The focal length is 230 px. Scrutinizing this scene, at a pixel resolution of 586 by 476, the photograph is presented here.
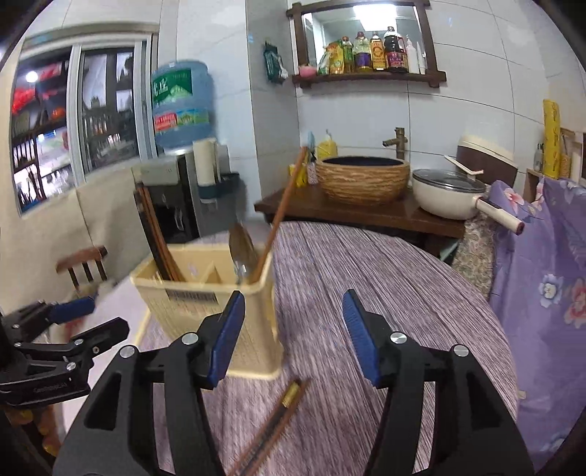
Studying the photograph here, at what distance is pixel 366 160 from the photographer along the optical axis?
0.97m

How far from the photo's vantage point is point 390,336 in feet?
0.25

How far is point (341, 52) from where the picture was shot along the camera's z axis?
0.78m

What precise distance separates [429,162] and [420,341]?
94.9cm

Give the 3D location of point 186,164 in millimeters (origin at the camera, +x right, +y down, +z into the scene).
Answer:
(-395, -270, 738)

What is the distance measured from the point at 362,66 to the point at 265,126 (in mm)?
540

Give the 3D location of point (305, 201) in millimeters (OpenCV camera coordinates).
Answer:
(48, -134, 853)

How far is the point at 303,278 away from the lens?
42.6cm

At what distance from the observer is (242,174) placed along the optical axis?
3.106ft

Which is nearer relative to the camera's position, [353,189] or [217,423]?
[217,423]

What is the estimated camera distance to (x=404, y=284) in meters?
0.38

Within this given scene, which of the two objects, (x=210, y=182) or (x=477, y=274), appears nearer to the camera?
(x=477, y=274)

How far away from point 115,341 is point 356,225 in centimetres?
73.5

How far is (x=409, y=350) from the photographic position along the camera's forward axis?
66 mm

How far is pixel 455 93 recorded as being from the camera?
2.245 feet

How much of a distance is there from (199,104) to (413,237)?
3.163 feet

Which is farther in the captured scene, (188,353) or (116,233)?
(116,233)
